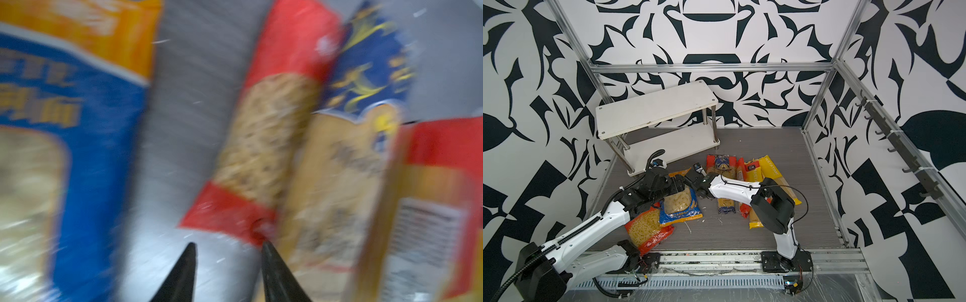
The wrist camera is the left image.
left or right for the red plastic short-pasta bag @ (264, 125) right
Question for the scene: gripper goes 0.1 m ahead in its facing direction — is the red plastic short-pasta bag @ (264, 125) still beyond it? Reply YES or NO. NO
